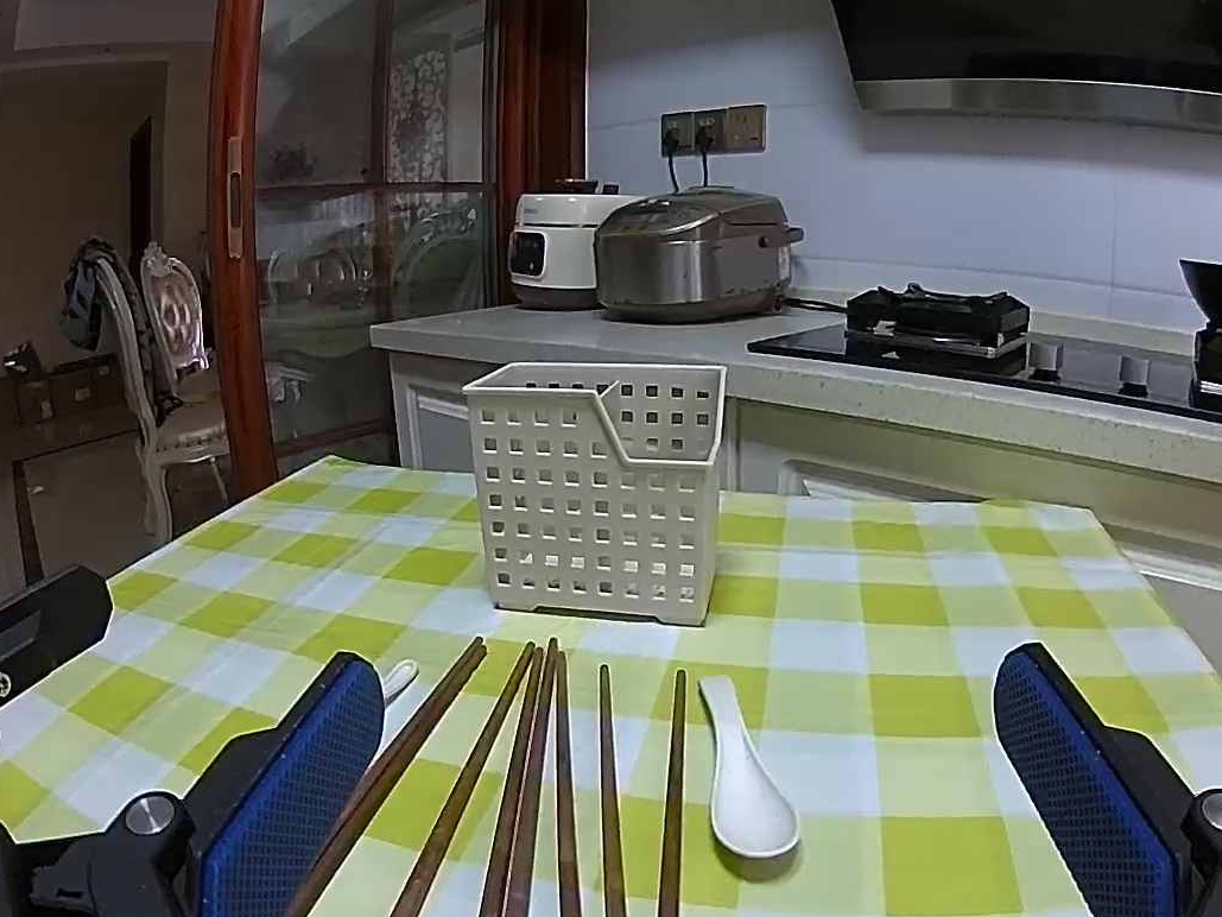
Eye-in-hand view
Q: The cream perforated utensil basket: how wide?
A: ~148 mm
